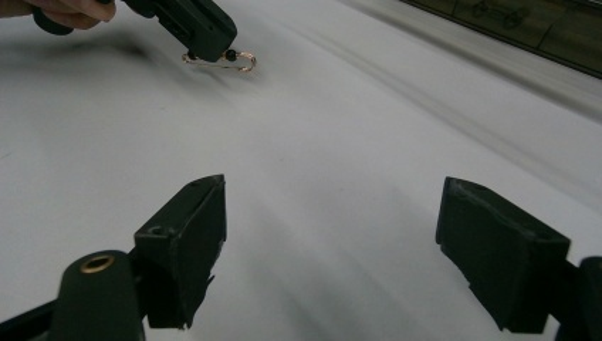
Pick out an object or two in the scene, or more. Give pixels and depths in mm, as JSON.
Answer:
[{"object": "box", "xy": [540, 27], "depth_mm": 218}]

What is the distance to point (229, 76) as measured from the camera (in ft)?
0.73

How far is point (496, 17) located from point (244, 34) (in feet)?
0.65

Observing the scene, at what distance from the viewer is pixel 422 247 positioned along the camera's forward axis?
137 mm

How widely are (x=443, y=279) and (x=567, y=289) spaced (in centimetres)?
7.0

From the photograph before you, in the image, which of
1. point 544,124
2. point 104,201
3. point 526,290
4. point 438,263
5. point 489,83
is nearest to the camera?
point 526,290

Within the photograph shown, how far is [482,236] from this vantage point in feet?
0.26

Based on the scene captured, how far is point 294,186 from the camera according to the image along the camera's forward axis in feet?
0.53

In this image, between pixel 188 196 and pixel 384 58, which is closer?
pixel 188 196

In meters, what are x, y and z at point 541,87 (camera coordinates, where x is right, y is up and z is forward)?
(0.161, 0.055, 0.205)

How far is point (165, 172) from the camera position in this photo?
0.17 m

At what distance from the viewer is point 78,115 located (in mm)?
201

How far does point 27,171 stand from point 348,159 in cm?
18.1

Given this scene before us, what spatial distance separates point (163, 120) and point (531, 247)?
19.5 cm

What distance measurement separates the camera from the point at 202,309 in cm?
12.4

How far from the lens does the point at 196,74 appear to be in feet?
0.74

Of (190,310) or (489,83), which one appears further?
(489,83)

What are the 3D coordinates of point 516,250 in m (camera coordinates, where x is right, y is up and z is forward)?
(0.047, -0.018, 0.067)
